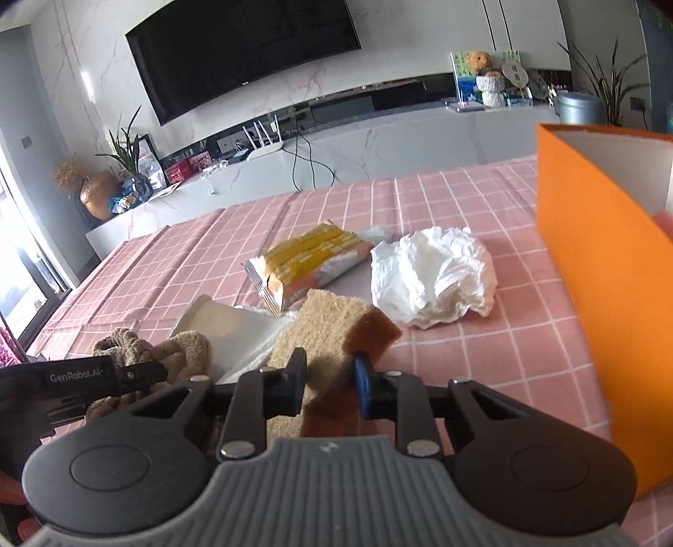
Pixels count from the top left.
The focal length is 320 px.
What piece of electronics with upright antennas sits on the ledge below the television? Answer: A white router
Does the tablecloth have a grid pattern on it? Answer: Yes, the tablecloth has a grid of pale lines.
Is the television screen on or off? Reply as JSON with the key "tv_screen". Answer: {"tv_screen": "off"}
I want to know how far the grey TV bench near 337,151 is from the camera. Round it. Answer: 1.4m.
